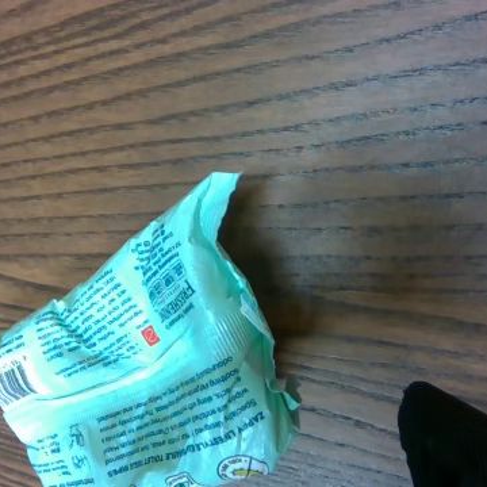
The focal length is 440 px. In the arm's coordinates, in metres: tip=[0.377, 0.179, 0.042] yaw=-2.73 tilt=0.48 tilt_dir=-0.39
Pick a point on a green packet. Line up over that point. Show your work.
Green packet: pixel (144, 399)
Where the gripper would land: (207, 379)
Error right in the picture ~ -0.020 m
Error up in the picture ~ -0.011 m
Picture right, in the arm's axes = (cos(yaw), sin(yaw)) = (cos(-2.73), sin(-2.73)) = (-0.916, -0.400)
Picture up, in the arm's axes = (-sin(yaw), cos(yaw)) = (0.400, -0.916)
Move = error right * picture right + error up * picture up = -0.020 * (-0.916, -0.400) + (-0.011) * (0.400, -0.916) = (0.014, 0.018) m
Goal = tip + move = (0.377, 0.179) + (0.014, 0.018) = (0.391, 0.197) m
Length of the move = sqrt(0.014**2 + 0.018**2) = 0.023 m
Already lined up (within 0.02 m)? 0.023 >= 0.02, so no
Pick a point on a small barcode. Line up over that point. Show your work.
Small barcode: pixel (11, 386)
Where the gripper would land: (207, 379)
Error right in the picture ~ -0.069 m
Error up in the picture ~ -0.017 m
Picture right, in the arm's axes = (cos(yaw), sin(yaw)) = (cos(-2.73), sin(-2.73)) = (-0.916, -0.400)
Picture up, in the arm's axes = (-sin(yaw), cos(yaw)) = (0.400, -0.916)
Move = error right * picture right + error up * picture up = -0.069 * (-0.916, -0.400) + (-0.017) * (0.400, -0.916) = (0.056, 0.043) m
Goal = tip + move = (0.377, 0.179) + (0.056, 0.043) = (0.433, 0.222) m
Length of the move = sqrt(0.056**2 + 0.043**2) = 0.071 m
Already lined up (within 0.02 m)? 0.071 >= 0.02, so no
